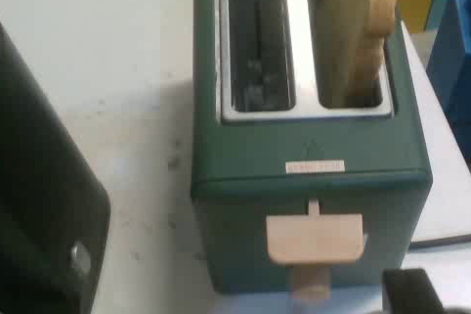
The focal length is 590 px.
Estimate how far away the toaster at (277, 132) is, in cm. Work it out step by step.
Real span ≈ 12.3 cm
Edges: (194, 132), (421, 132)
Apparent span = 421 − 194 = 227 px
Distance from the camera = focal length × real span / apparent span = 590 × 12.3 / 227 = 32.0 cm
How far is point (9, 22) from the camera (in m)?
0.56
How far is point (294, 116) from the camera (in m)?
0.32
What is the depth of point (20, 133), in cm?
31.6
